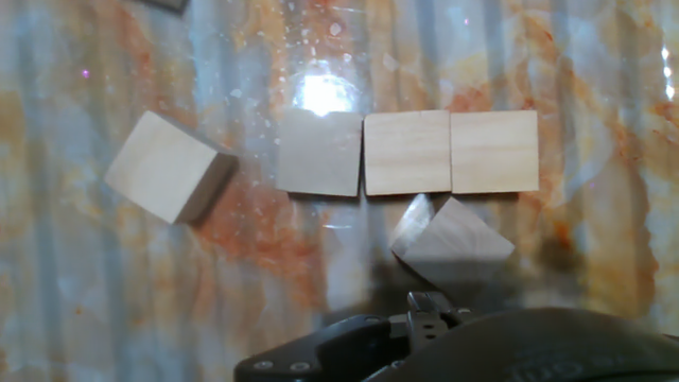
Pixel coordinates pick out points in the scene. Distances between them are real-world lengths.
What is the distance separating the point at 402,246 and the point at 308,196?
0.074m

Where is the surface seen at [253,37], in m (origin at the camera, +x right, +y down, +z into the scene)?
(-0.063, -0.106, 0.327)

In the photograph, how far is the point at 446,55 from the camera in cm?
32.7

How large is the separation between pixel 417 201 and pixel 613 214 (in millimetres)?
134

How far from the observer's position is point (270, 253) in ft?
1.082

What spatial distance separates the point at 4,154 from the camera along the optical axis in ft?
1.076

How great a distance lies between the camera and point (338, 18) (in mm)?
326

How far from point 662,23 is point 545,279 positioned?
19.1 cm

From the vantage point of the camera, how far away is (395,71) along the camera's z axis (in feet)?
1.073

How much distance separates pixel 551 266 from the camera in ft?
1.086

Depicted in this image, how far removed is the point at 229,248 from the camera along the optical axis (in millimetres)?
329

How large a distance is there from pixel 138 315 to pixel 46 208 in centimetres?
9.6

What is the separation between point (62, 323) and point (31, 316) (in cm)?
2.2

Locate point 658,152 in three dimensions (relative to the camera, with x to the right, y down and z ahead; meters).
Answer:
(0.213, -0.028, 0.329)

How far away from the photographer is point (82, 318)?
0.330m

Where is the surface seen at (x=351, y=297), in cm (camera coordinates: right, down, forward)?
(0.4, 7.2, 33.1)

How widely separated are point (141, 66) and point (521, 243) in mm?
286

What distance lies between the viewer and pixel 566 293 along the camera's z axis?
332mm
